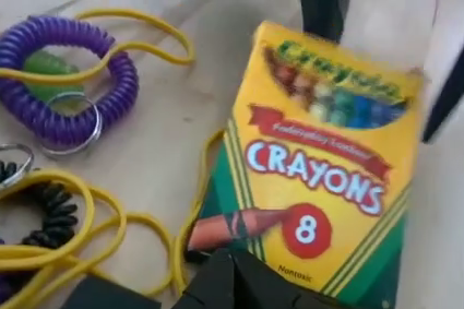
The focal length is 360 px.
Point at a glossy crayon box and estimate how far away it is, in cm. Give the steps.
Position in the image: (304, 205)
Endpoints: (225, 139), (408, 199)
Size in pixels = sqrt((408 - 225)^2 + (199 - 139)^2) = 193 px
Physical size: about 6.5 cm
Depth = focal length * physical size / size in pixels = 360 * 6.5 / 193 = 12.1 cm
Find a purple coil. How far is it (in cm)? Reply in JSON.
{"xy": [63, 131], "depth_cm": 11.3}
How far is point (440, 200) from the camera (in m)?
0.162
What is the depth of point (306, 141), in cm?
12.0
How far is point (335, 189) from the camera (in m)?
0.115
